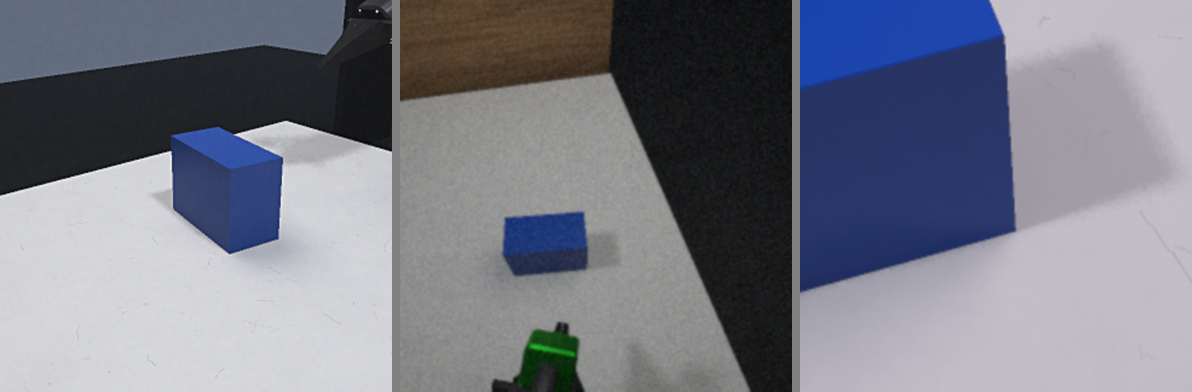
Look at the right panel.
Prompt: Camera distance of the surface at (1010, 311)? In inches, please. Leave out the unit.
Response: 11.0

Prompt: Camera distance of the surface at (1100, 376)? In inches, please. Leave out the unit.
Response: 10.6

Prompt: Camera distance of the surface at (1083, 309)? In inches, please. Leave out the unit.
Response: 11.0

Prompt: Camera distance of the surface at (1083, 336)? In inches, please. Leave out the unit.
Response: 10.8

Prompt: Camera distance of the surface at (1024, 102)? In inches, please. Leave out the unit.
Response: 12.7

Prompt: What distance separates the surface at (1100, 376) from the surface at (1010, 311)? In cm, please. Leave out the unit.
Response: 3.2

